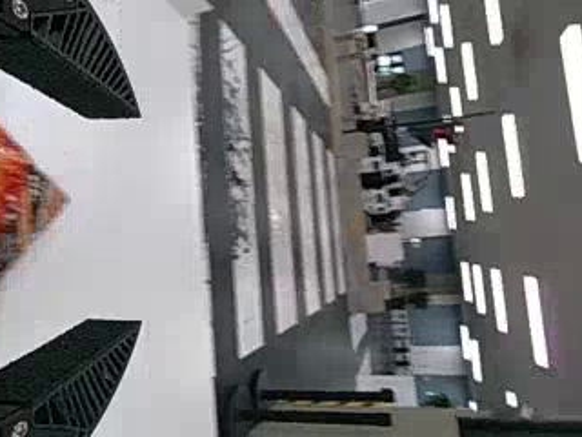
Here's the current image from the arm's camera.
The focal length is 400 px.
<question>how far away is the spot at pixel (531, 241) from the camera in this shot</question>
<answer>around 5.51 meters</answer>
<question>From where the camera stands, is the spot at pixel (408, 274) or the spot at pixel (308, 84) closer?</question>
<answer>the spot at pixel (308, 84)</answer>
<question>What distance is the spot at pixel (260, 24) from the camera at?</question>
<answer>around 3.52 meters</answer>
<question>Is the spot at pixel (142, 408) farther from the camera than the spot at pixel (553, 28), or is it the other way around?</question>
<answer>the spot at pixel (553, 28)</answer>
<question>is the spot at pixel (275, 294) further away than 6.7 meters from cam
(Y/N)</question>
<answer>N</answer>
